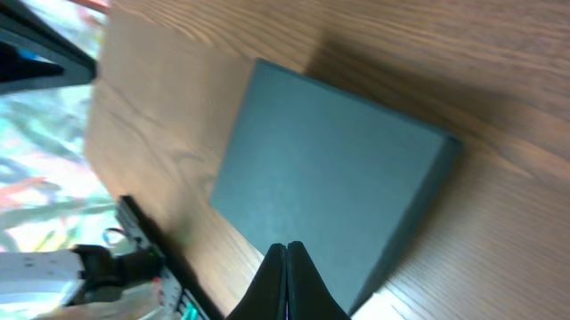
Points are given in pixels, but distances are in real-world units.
1. dist the spot at (213, 16) to the spot at (443, 302)? A rough figure will do. Use a full sentence.
The vector from the spot at (213, 16) to the spot at (443, 302) has a length of 51 cm.
2. Tell me the distance from the viewpoint to the spot at (400, 84). A rough figure will do. Use a full sentence.
The spot at (400, 84) is at a depth of 29 cm.
3. So how far away from us is the spot at (213, 16) in this picture? A rough figure will do. Use a full sentence.
Seen from the camera, the spot at (213, 16) lies at a depth of 49 cm.
4. The spot at (37, 77) or the spot at (547, 123): which one is nearer the camera? Use a full sentence.
Measured from the camera, the closer of the spot at (37, 77) and the spot at (547, 123) is the spot at (37, 77).
5. Does the gap between the lens and the spot at (280, 166) exceed 16 cm? Write 1 for yes and 0 for no.
1
6. Depth reading at the spot at (340, 142)? A rough figure will do. Use a full sentence.
The camera sees the spot at (340, 142) at a depth of 24 cm.
7. Tell me how far into the scene the spot at (443, 302) sits, measured from the camera. A rough figure will do. Use a full sentence.
The spot at (443, 302) sits 27 cm from the camera.
